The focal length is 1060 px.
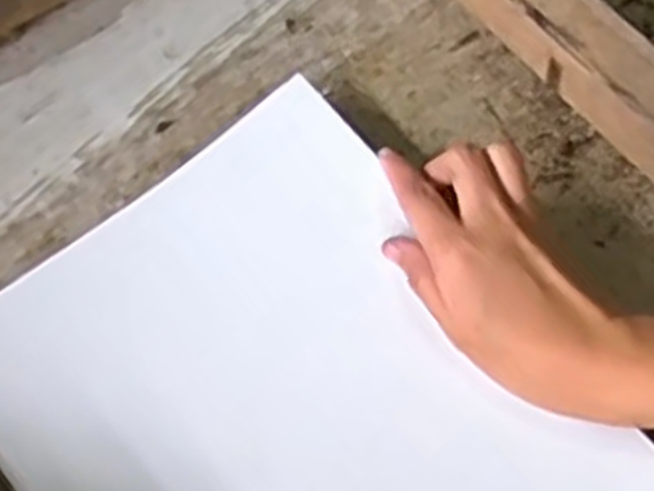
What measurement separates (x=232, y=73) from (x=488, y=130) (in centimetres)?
13.5

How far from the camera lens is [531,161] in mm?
518

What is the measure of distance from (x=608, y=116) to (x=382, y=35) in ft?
0.431

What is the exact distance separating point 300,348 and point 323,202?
72 millimetres

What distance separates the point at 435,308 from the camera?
45.1 cm

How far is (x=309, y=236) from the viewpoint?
1.607 feet

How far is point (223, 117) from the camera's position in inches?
21.37

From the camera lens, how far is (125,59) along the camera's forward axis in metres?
0.567

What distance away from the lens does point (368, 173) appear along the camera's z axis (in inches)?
19.42

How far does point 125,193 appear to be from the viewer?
1.727 feet

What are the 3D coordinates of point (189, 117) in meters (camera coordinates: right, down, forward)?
(-0.070, -0.064, 0.546)

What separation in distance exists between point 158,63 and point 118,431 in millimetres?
210

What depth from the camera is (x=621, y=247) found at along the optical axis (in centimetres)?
49.3

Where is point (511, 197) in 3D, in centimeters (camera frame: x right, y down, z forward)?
(8.0, -2.0, 46.0)

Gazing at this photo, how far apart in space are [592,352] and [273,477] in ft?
0.459

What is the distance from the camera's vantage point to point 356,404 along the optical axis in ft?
1.473

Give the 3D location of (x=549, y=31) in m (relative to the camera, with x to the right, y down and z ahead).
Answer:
(0.103, -0.099, 0.501)
